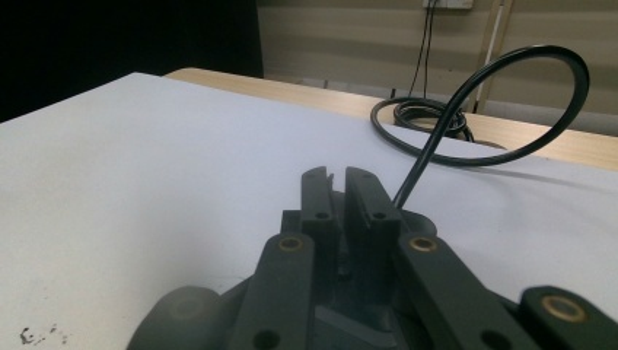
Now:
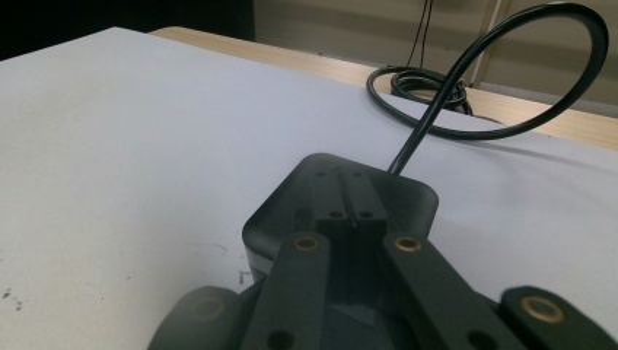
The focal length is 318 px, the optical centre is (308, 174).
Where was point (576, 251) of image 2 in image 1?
[578, 272]
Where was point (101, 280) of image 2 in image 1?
[135, 314]
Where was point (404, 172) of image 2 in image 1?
[407, 204]
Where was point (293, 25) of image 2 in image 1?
[299, 55]
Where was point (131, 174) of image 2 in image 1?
[157, 213]
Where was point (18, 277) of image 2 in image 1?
[61, 314]
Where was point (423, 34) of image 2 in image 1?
[425, 57]
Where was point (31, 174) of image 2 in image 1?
[67, 216]
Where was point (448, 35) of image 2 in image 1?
[449, 57]
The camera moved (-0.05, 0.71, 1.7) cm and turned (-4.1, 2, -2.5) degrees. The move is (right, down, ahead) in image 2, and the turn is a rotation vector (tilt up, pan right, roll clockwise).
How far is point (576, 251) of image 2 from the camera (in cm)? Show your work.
Same point in image 1: (578, 272)
Lens distortion: small
Corrected for the turn = (578, 272) rotated by (4.1, -2, 2.5) degrees = (551, 256)
Disparity in x = 551 − 576 = -25 px
Pixels from centre = 551 − 308 = 243 px
Depth = (focal length × move right − pixels from centre × move ahead) ÷ disparity = (318 × (-0.05) − 243 × 1.7) ÷ (-25) = (-15.9 − 413.1) ÷ (-25) = -429 ÷ (-25) = 17.2 cm
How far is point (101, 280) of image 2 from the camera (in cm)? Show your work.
Same point in image 1: (135, 314)
Lens distortion: small
Corrected for the turn = (135, 314) rotated by (4.1, -2, 2.5) degrees = (120, 282)
Disparity in x = 120 − 101 = 19 px
Pixels from centre = 120 − 308 = -188 px
Depth = (focal length × move right − pixels from centre × move ahead) ÷ disparity = (318 × (-0.05) − (-188) × 1.7) ÷ 19 = (-15.9 − (-319.6)) ÷ 19 = 303.7 ÷ 19 = 16.0 cm
